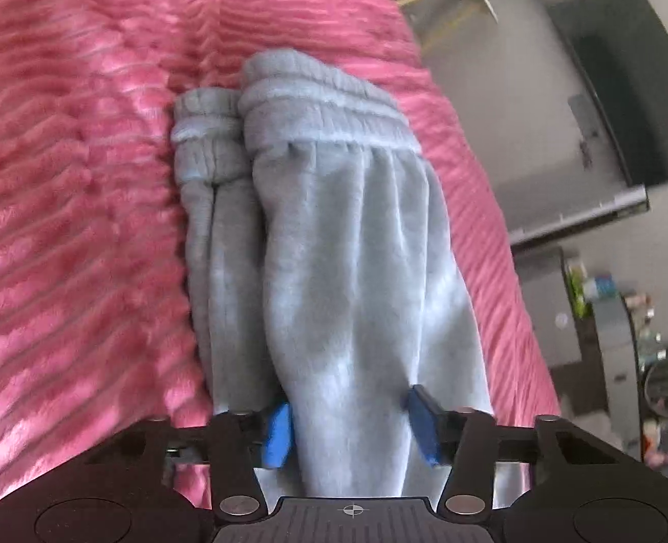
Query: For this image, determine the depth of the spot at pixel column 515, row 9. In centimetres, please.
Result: 146.5
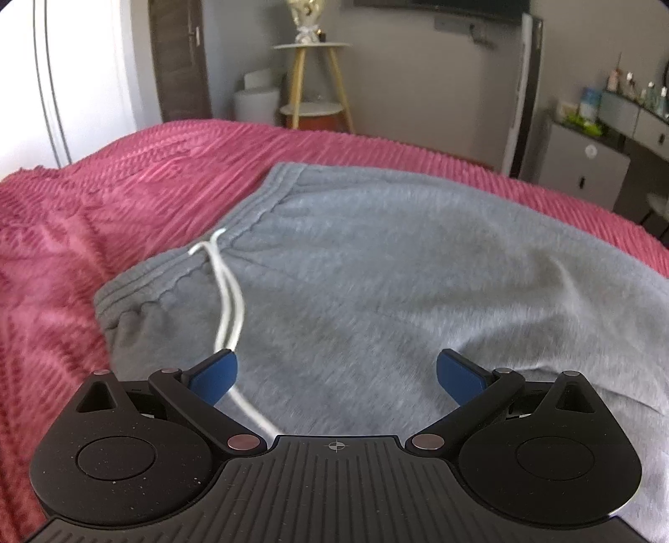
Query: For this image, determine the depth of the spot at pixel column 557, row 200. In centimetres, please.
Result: 45.8
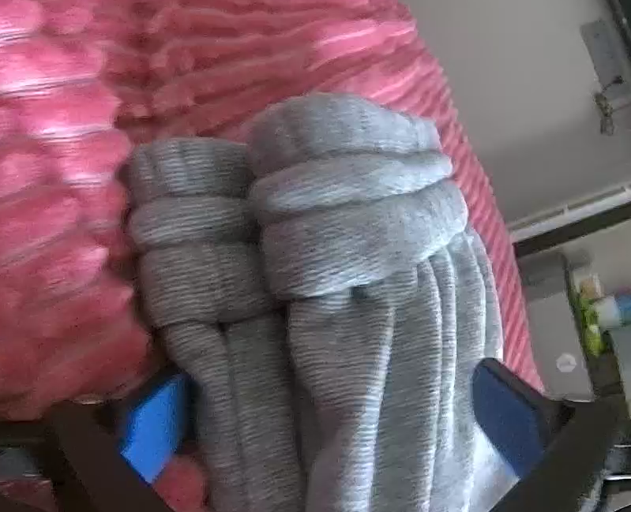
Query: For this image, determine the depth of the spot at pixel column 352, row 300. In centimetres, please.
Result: 15.2
